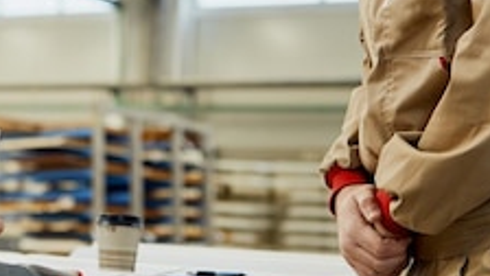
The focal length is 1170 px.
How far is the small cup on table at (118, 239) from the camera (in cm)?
276.8
